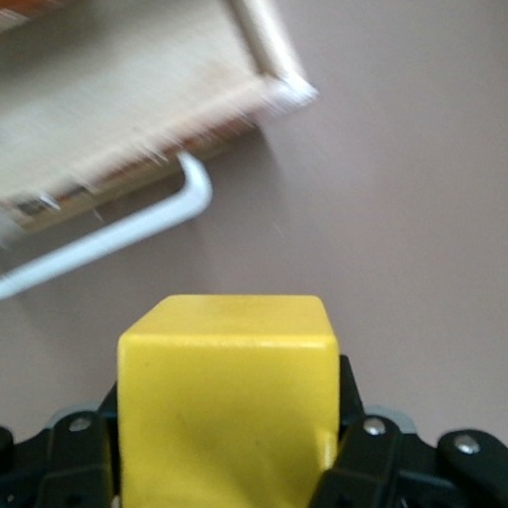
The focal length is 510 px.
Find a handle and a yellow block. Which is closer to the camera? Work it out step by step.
Handle: pixel (191, 201), depth ≈ 34.2 cm
Yellow block: pixel (229, 378), depth ≈ 11.2 cm
Depths: 11.2 < 34.2
Answer: yellow block
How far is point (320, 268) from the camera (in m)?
0.497
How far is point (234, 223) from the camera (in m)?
0.492
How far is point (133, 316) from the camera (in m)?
0.488
